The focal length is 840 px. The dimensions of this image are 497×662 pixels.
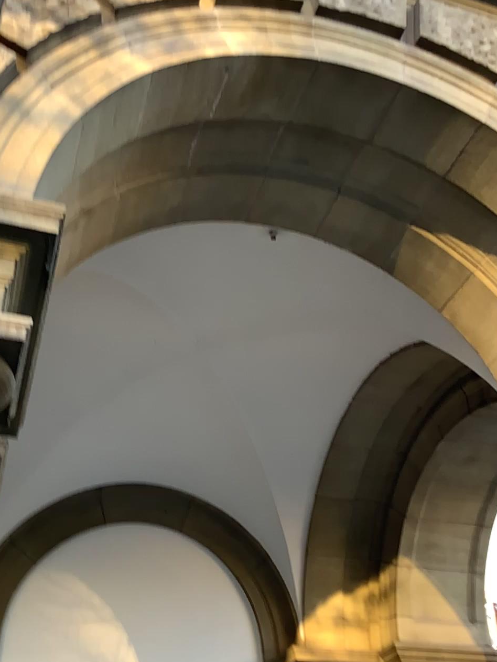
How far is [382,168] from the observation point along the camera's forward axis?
4157mm

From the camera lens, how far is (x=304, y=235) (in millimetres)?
4563

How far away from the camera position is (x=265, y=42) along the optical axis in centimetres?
355

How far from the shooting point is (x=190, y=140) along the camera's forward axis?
3838mm

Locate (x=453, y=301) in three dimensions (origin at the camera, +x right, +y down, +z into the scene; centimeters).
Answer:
(108, -15, 439)

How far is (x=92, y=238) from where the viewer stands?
4.00 m

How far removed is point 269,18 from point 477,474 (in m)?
2.38

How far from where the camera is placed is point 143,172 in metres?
3.82

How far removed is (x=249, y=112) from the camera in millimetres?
3790

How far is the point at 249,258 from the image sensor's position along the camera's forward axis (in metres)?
4.74

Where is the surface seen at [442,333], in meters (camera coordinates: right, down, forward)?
(1.09, 0.01, 4.71)

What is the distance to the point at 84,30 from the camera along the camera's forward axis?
315cm

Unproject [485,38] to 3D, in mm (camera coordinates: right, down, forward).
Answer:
(1123, -1386, 4019)
